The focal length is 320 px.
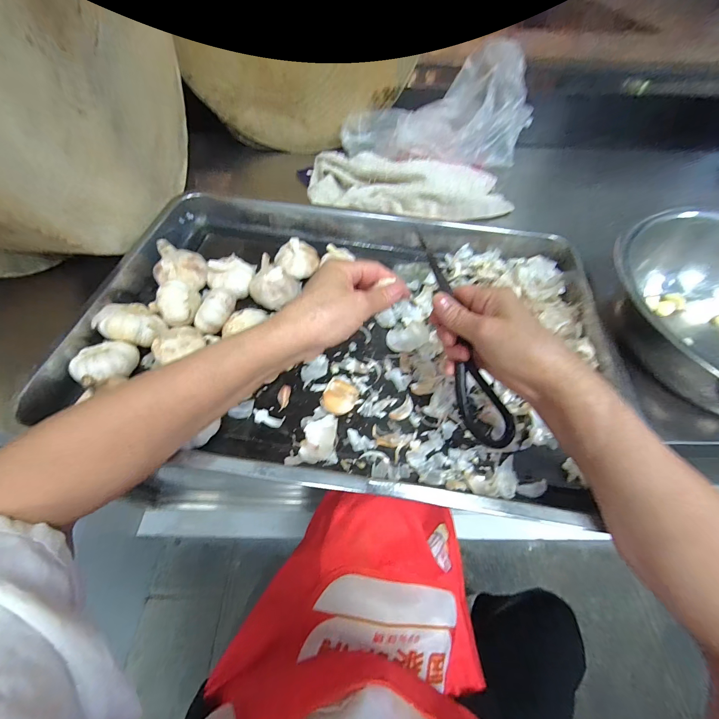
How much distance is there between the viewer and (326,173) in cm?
53.5

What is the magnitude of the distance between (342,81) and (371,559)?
2.413 feet

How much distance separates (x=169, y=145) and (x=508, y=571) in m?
1.30

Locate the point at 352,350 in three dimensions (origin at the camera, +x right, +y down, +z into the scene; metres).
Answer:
(-0.009, -0.011, 0.388)

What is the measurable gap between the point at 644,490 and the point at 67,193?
0.56m

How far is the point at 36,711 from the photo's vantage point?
0.448ft

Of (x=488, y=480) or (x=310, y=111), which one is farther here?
(x=310, y=111)

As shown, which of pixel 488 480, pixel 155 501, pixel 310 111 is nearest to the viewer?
pixel 488 480

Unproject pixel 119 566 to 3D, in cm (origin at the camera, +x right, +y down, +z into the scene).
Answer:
(-60.5, 52.0, 79.3)

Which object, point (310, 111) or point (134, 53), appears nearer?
point (134, 53)

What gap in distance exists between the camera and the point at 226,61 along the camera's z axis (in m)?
0.52

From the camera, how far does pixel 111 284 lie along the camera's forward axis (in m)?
0.39

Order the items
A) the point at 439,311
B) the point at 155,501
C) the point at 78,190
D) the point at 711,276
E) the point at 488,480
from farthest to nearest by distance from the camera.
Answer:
1. the point at 155,501
2. the point at 711,276
3. the point at 78,190
4. the point at 488,480
5. the point at 439,311

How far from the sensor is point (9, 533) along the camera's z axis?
17.4cm

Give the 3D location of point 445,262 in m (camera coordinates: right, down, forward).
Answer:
(0.127, -0.144, 0.465)

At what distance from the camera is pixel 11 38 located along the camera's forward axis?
26.7 centimetres

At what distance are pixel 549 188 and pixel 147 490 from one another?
8.125ft

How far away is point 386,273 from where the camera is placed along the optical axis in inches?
11.47

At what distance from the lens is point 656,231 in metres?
0.38

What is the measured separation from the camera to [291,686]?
0.31 metres

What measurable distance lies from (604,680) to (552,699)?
0.59 meters

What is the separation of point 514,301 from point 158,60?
1.961 ft

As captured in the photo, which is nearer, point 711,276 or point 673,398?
point 673,398
